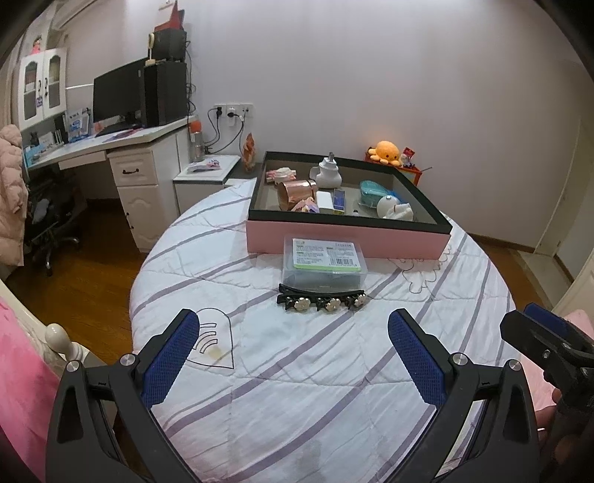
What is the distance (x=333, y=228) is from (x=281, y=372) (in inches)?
6.55

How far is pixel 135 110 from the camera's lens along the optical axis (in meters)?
0.99

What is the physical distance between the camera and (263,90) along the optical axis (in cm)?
113.1

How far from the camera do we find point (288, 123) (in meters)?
1.26

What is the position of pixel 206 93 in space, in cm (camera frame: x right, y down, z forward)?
(-53.3, -94.6, 112.8)

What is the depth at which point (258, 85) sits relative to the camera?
1.11 meters

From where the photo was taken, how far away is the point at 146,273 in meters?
0.23

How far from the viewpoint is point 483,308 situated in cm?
22.1

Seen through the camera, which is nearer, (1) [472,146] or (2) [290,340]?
(2) [290,340]

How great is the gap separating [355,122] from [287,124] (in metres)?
0.42

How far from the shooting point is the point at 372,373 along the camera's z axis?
16.8cm

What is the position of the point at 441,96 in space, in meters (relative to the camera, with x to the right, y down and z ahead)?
(0.992, -0.979, 1.022)

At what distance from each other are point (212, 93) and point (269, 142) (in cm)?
49.7

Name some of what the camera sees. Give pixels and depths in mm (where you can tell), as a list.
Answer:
- pink box [345, 238]: 270 mm
- white diffuser [329, 173]: 412 mm
- clear plastic case [324, 262]
- black hair clip [321, 299]: 223 mm
- white desk [123, 149]: 824 mm
- copper cup [295, 193]: 334 mm

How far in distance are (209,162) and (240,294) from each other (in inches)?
45.65

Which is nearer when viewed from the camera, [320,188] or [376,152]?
[320,188]

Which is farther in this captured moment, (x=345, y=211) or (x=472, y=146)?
(x=472, y=146)

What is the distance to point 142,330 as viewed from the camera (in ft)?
0.58
